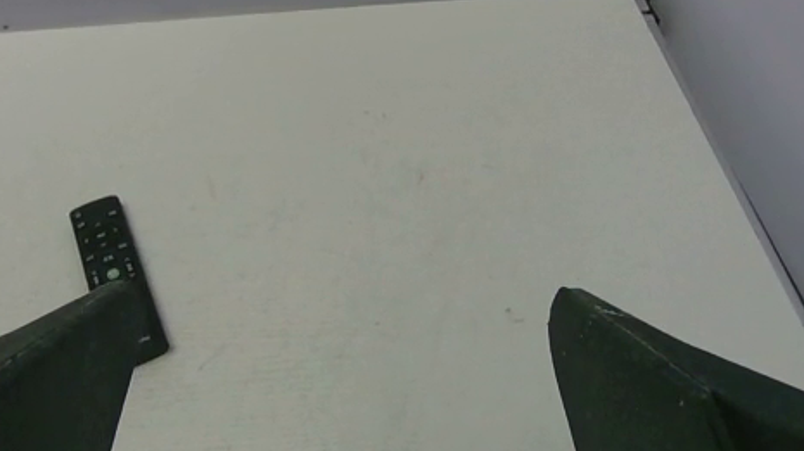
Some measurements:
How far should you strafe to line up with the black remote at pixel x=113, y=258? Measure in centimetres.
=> 16.9 centimetres to the left
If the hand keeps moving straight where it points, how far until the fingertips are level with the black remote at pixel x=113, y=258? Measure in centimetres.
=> 20.7 centimetres
